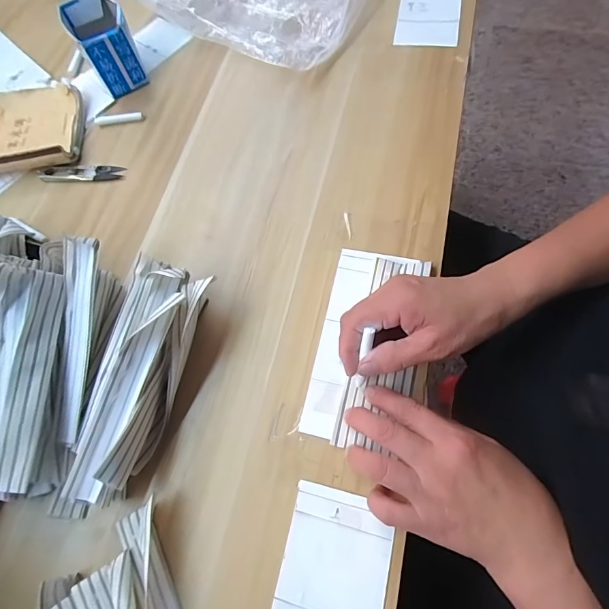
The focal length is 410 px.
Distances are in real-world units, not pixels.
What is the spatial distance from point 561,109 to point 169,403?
5.173 feet

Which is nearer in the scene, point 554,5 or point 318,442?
point 318,442

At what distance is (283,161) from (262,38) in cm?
19.4

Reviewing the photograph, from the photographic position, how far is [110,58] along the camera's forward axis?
1.558 feet

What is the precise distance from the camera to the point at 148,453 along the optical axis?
1.102 feet

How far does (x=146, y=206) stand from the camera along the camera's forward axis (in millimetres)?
462

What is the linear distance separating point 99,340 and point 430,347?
279 mm

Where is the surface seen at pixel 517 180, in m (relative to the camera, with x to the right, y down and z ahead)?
(0.661, -0.386, 1.259)

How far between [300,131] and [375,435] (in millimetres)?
342

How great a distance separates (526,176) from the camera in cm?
126.3

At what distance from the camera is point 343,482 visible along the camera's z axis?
1.035 ft

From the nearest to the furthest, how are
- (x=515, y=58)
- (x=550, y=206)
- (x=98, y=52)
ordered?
1. (x=98, y=52)
2. (x=550, y=206)
3. (x=515, y=58)

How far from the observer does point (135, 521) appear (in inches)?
12.51

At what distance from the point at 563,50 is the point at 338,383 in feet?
5.60

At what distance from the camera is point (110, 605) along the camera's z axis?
0.29m

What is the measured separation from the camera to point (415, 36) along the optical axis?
0.50 meters

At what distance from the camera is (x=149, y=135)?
0.49 metres

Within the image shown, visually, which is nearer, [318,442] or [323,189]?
[318,442]

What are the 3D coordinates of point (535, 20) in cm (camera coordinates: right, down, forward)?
(86.7, -106.4, 151.9)

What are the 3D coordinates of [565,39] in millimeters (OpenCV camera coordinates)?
(935, -949, 1453)

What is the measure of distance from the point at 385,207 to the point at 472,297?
15.3 cm

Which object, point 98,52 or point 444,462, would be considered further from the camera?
point 98,52

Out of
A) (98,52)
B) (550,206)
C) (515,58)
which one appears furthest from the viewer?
(515,58)
